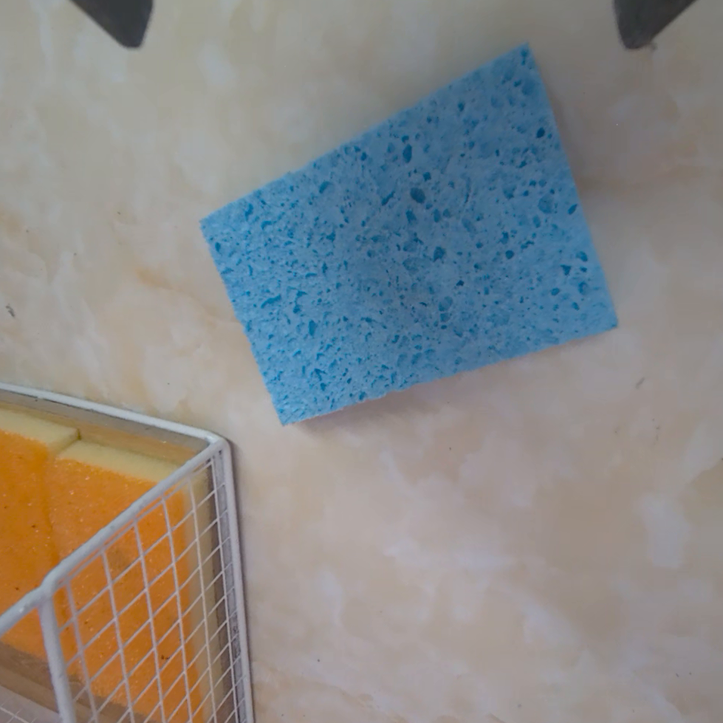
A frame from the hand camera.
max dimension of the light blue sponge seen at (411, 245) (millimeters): 119
